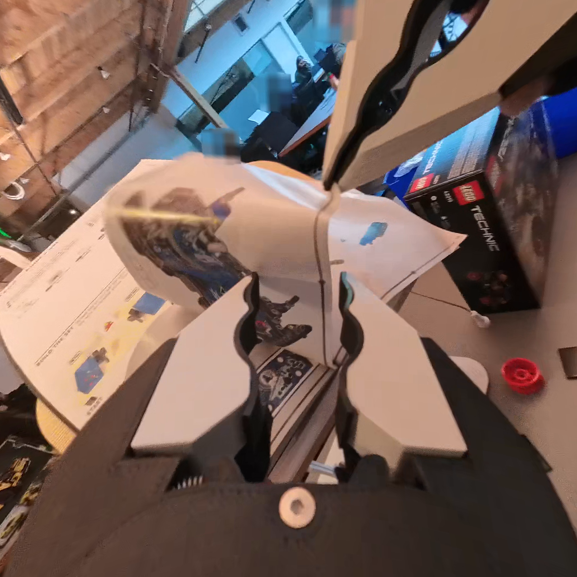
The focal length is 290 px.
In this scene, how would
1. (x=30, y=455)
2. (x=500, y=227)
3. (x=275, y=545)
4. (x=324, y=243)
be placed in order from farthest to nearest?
(x=30, y=455), (x=500, y=227), (x=324, y=243), (x=275, y=545)

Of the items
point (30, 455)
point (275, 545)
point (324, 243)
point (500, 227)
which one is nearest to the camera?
point (275, 545)

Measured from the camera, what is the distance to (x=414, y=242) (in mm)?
252

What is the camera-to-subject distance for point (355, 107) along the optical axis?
0.358ft

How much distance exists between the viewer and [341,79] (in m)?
0.11

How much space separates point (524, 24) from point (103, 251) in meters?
0.37

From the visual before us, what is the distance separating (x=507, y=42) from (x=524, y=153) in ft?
1.00

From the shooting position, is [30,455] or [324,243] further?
[30,455]

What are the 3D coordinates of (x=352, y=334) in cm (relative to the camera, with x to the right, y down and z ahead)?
(2.3, 1.7, 9.9)

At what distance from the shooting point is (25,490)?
1.28 m

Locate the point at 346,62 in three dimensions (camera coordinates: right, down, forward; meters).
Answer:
(0.022, -0.081, 0.109)

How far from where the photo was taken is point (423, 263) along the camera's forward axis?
0.23 meters

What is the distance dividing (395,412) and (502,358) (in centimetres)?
32.6

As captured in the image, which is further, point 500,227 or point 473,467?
point 500,227

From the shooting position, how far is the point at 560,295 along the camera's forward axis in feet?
1.01

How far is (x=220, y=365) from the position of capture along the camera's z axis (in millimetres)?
82

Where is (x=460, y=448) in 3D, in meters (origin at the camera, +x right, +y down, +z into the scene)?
(0.037, 0.034, 0.058)

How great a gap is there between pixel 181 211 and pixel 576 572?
16.5cm

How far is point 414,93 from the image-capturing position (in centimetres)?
9.9

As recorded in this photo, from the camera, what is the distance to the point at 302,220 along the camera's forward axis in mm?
121

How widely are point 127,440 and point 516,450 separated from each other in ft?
0.28

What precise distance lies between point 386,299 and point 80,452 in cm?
18.7
